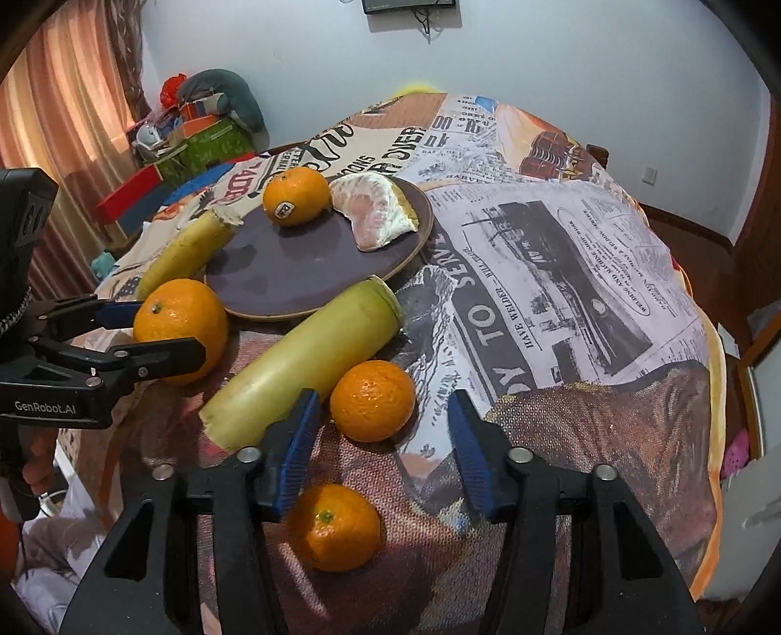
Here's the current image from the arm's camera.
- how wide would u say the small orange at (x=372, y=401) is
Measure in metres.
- 0.033 metres
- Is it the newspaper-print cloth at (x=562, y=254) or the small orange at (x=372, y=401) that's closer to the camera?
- the small orange
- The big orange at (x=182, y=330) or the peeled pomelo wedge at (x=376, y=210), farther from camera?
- the peeled pomelo wedge
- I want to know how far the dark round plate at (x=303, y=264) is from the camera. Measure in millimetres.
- 225 millimetres
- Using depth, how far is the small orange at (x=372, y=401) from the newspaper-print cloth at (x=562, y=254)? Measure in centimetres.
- 19.0 centimetres
